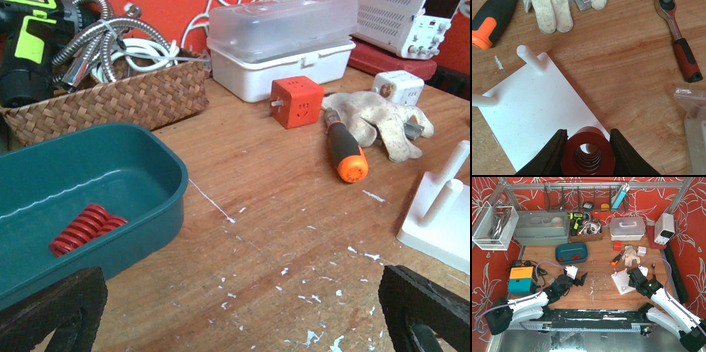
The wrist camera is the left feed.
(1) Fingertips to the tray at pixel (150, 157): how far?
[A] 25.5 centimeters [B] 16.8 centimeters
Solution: A
